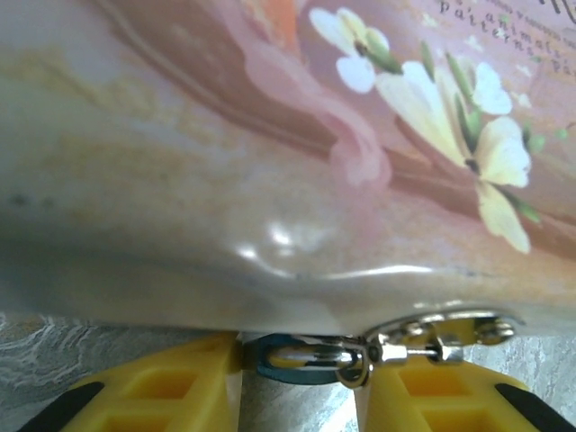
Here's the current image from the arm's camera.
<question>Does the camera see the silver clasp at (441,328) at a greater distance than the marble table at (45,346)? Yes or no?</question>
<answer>no</answer>
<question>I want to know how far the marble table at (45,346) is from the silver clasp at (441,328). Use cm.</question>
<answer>9.1 cm</answer>
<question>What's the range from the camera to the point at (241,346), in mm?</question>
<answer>83 mm</answer>
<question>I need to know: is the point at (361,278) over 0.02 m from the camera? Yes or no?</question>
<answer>yes</answer>
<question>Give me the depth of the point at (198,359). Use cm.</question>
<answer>7.3 cm</answer>
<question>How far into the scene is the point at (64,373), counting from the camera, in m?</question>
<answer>0.086 m</answer>
